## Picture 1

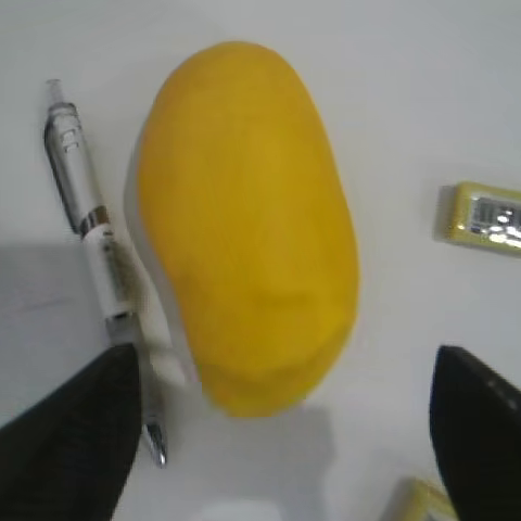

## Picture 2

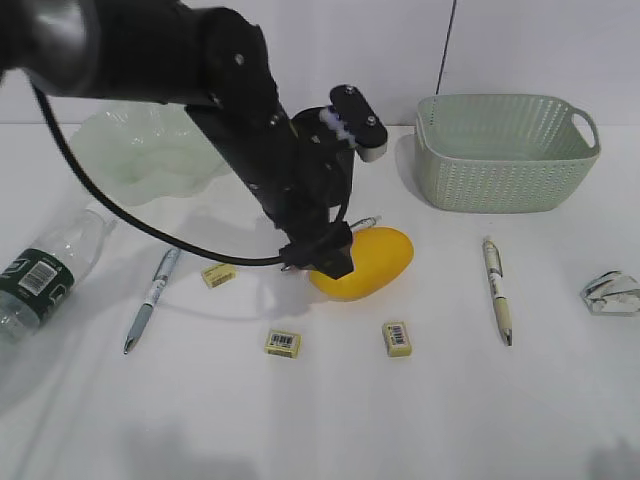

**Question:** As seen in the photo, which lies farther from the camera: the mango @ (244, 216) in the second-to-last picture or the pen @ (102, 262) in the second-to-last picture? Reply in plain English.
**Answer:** The farther one is the pen.

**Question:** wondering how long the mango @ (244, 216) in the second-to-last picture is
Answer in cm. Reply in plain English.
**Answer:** 11.7 centimeters.

